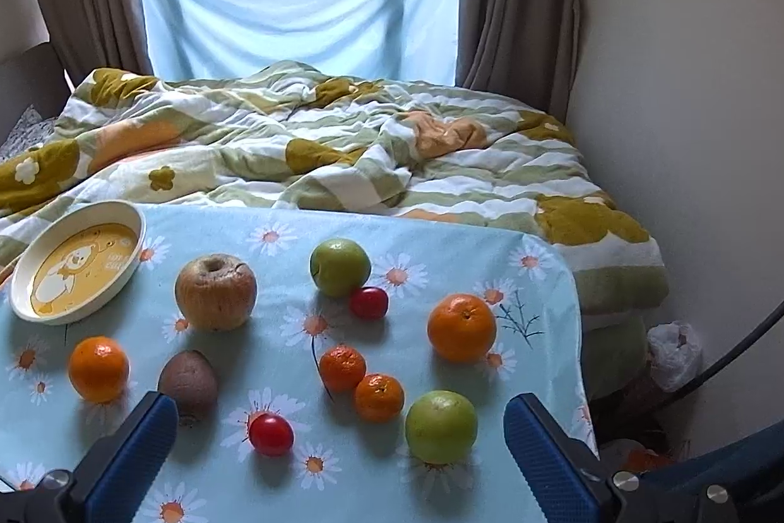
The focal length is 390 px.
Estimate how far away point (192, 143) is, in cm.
96.9
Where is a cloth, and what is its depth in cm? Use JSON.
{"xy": [534, 12], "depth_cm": 103.9}
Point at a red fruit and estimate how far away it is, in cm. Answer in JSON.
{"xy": [370, 302], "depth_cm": 34.0}
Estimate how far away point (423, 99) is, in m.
1.117
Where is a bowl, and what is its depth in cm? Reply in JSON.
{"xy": [83, 259], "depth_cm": 41.7}
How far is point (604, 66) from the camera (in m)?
0.882
